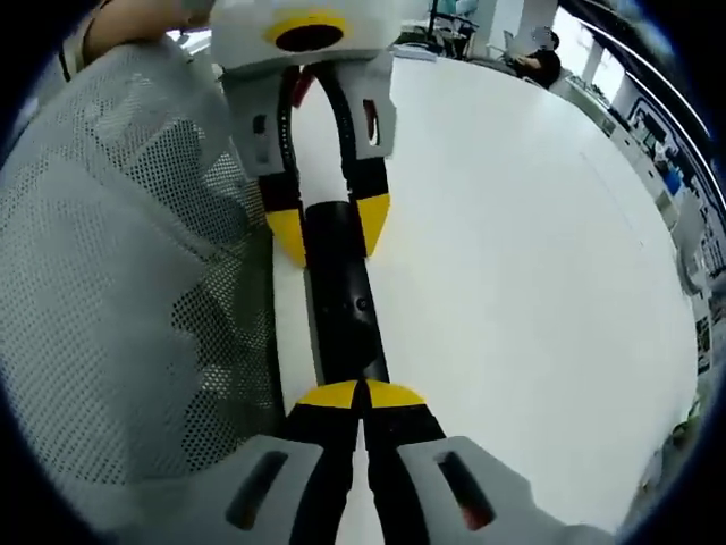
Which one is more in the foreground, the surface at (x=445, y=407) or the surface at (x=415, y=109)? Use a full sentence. Of the surface at (x=415, y=109) and the surface at (x=445, y=407), the one nearer the lens is the surface at (x=445, y=407).
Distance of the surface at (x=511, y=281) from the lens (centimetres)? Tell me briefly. The surface at (x=511, y=281) is at a depth of 16.6 centimeters.
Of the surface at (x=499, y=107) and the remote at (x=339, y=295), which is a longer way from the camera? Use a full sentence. Depth comparison of the surface at (x=499, y=107) and the remote at (x=339, y=295): the farther is the surface at (x=499, y=107).
